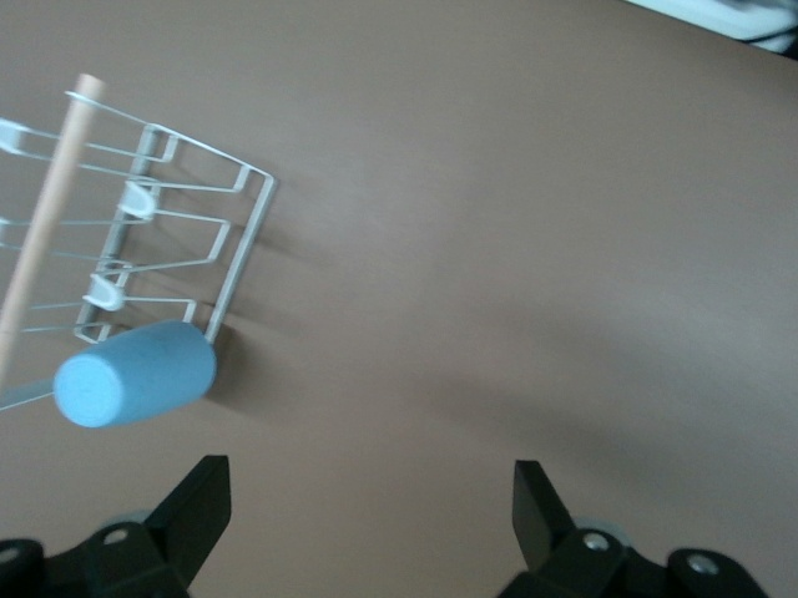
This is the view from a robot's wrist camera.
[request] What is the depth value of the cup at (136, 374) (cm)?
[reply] about 34.3 cm
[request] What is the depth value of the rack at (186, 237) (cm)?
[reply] about 47.5 cm
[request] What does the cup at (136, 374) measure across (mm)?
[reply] about 67 mm
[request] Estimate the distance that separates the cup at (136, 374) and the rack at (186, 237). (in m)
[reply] about 0.178 m
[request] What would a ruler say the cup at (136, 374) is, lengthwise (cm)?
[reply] about 12.2 cm
